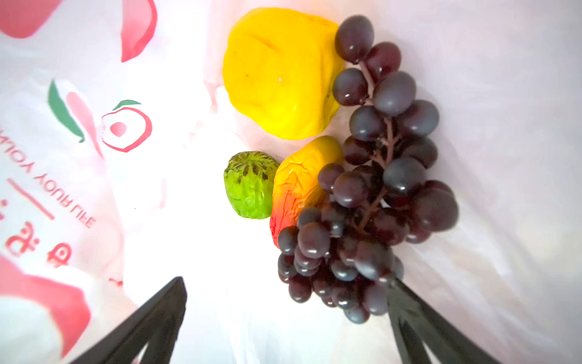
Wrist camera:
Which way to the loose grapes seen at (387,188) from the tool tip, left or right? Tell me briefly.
From what I can see, right.

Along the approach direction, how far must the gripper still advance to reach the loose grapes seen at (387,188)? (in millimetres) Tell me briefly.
Around 33 millimetres to go.

